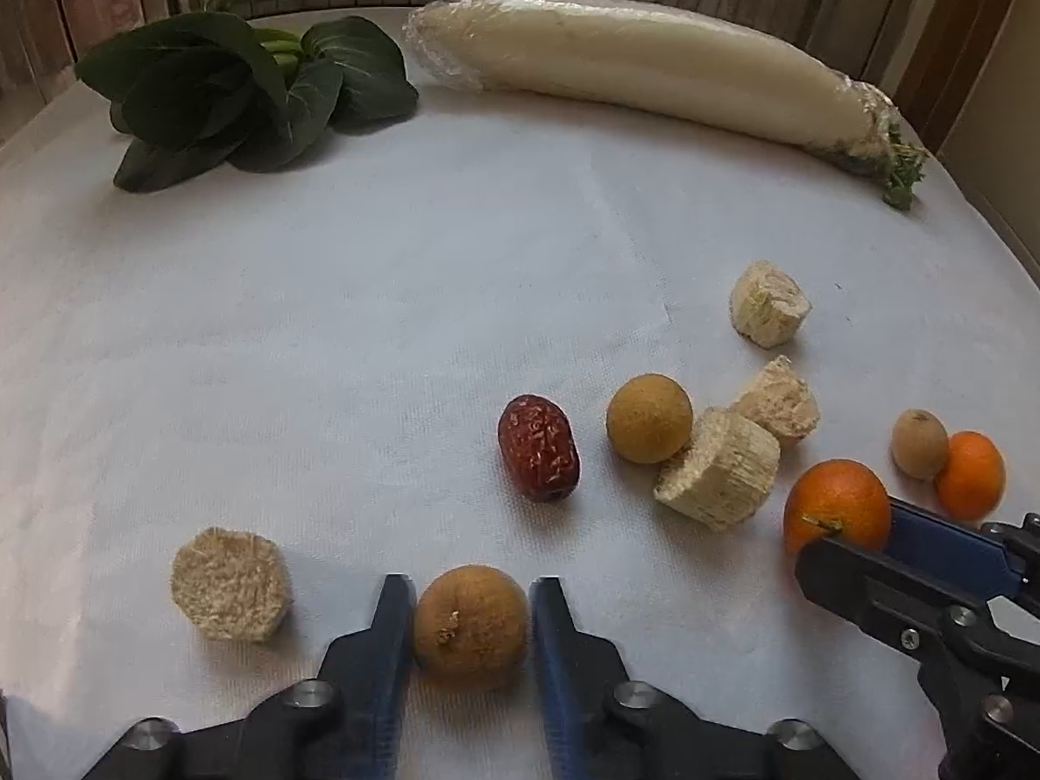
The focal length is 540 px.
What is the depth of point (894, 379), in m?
0.171
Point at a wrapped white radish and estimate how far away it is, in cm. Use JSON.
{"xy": [652, 62], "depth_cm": 21.1}
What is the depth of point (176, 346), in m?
0.159
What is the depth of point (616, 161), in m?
0.218
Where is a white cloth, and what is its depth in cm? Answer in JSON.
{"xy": [301, 334], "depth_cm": 16.3}
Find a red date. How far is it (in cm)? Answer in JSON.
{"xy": [540, 448], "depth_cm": 13.2}
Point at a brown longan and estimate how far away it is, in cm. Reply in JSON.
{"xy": [470, 627], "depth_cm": 10.3}
